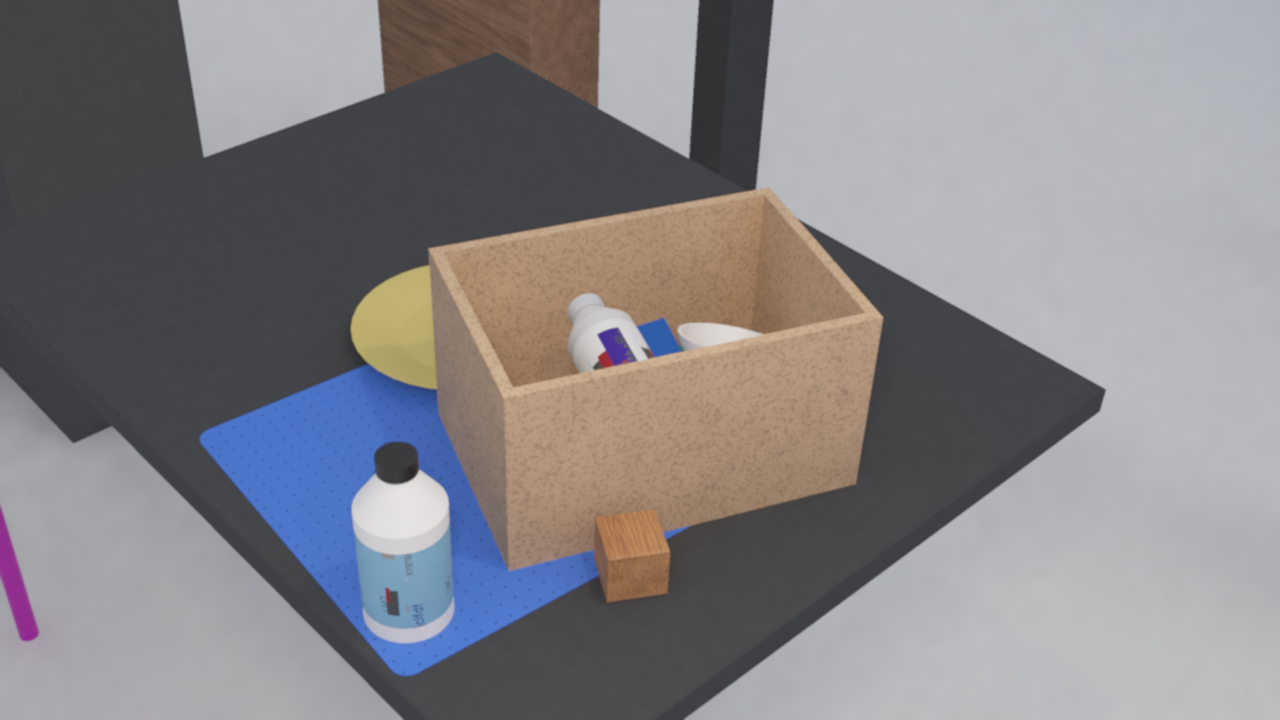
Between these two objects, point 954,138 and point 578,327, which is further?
point 954,138

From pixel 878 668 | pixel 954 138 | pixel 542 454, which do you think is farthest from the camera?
pixel 954 138

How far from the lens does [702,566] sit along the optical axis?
1.167m

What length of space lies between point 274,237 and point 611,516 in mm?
561

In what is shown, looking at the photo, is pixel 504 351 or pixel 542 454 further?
pixel 504 351

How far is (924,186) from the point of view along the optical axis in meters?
3.324

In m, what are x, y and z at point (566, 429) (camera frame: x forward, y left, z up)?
(1.090, 0.053, -0.050)

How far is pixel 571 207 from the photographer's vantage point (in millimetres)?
1576

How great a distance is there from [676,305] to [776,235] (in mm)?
110

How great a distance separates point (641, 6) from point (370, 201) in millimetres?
2582

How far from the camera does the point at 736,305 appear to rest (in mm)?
1343

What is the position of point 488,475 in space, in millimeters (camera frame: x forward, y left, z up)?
(1154, 116, -88)

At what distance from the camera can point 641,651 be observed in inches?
43.16

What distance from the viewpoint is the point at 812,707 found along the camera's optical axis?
7.076ft

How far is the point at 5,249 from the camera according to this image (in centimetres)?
147.8

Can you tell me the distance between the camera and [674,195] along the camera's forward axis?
160.2 centimetres

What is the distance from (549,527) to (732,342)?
198 millimetres
